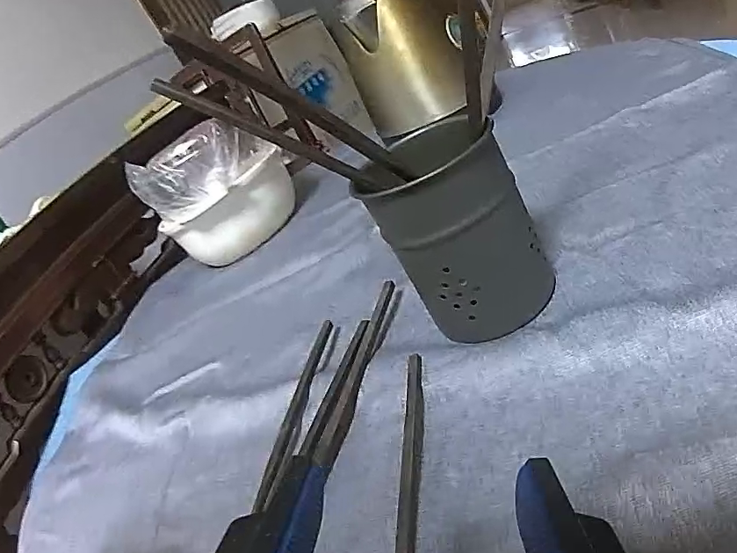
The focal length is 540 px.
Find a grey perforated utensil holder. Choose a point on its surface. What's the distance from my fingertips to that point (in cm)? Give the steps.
Where the fingertips would meet: pixel (418, 476), depth: about 12.9 cm
Grey perforated utensil holder: pixel (460, 232), depth: about 24.5 cm
Ahead = object depth - fingertip depth = 24.5 - 12.9 = 11.6 cm
Right of the fingertips: about 2.1 cm
Down from the fingertips: about -8.0 cm
Straight-line distance = sqrt(ahead^2 + right^2 + down^2) = sqrt(11.6^2 + 2.1^2 + (-8.0)^2) = 14.2 cm
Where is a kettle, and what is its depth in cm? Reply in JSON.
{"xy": [402, 53], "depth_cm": 52.4}
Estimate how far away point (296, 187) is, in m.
0.726
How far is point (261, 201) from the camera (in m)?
0.580
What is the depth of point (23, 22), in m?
1.457
